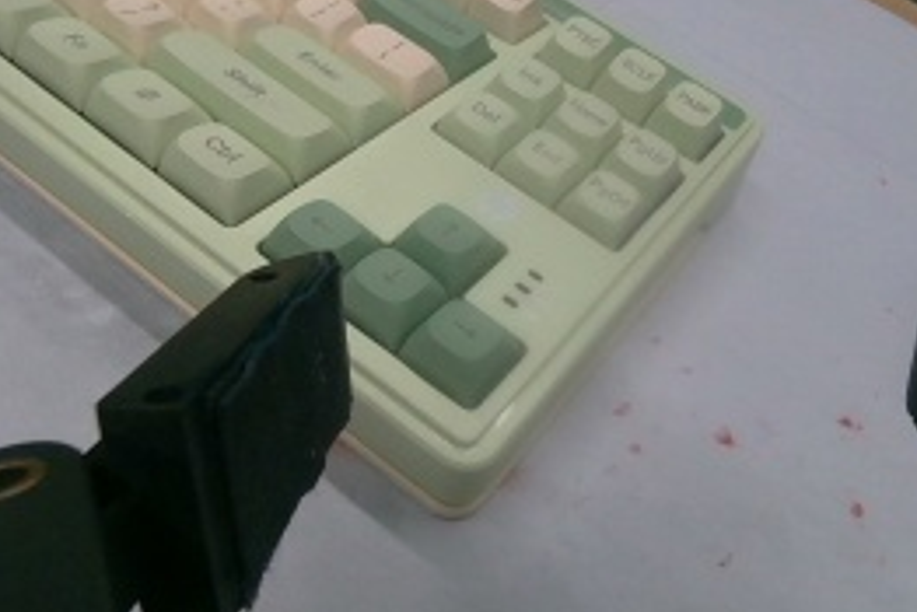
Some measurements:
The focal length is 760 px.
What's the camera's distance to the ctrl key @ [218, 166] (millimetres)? The depth is 160 millimetres.
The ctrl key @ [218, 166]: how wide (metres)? Something like 0.02 metres.
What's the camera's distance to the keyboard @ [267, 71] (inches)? I'd say 7 inches.
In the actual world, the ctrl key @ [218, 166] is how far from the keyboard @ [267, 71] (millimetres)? Best guess: 39 millimetres.
